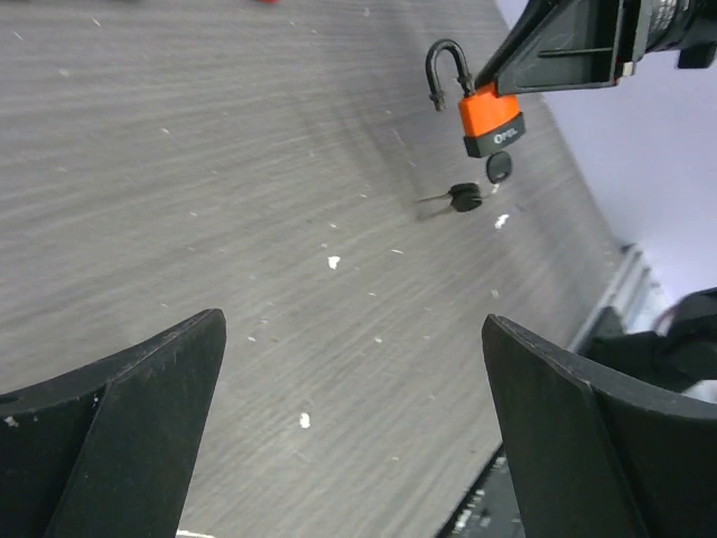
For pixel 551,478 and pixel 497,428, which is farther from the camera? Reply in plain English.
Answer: It's pixel 497,428.
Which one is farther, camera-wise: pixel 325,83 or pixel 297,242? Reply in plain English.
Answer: Pixel 325,83 is deeper.
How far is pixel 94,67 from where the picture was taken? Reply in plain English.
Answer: It's 24.0cm away.
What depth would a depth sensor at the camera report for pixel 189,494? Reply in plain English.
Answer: Its depth is about 20.6cm.
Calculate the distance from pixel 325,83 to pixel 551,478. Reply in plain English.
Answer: Estimated: 33.3cm.
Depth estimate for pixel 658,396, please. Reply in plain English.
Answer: The depth is 7.8cm.
